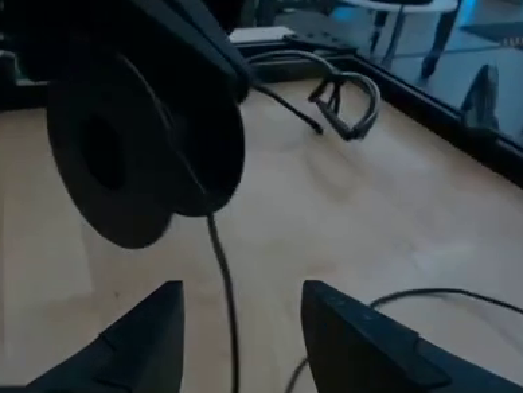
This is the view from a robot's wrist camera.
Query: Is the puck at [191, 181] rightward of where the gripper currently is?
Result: No
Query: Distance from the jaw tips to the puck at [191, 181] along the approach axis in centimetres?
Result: Approximately 4.0 cm
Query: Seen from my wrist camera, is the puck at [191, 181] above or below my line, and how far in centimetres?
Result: Up 1.9 cm
